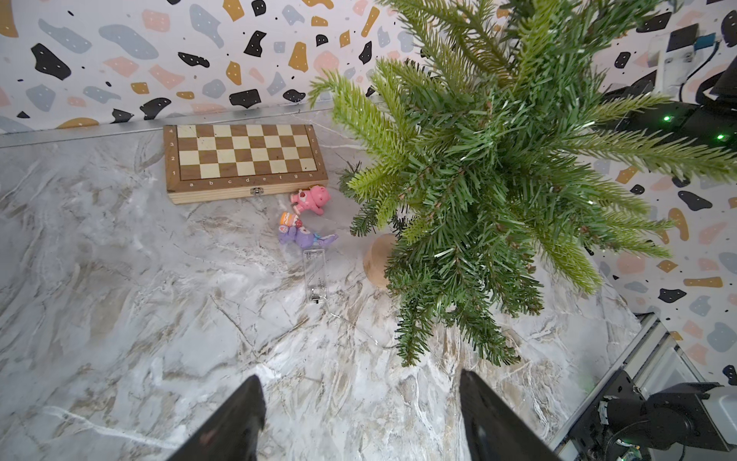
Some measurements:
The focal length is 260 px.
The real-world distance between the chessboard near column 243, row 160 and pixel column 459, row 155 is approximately 0.36 m.
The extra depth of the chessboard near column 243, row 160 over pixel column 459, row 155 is 0.24 m.
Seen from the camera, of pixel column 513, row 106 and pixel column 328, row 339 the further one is pixel column 328, row 339.
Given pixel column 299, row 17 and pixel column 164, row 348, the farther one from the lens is pixel column 299, row 17.
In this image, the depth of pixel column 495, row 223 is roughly 0.19 m.
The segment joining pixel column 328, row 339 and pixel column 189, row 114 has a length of 0.45 m.
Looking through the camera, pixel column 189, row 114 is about 0.47 m away.
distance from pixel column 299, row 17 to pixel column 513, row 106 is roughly 0.42 m
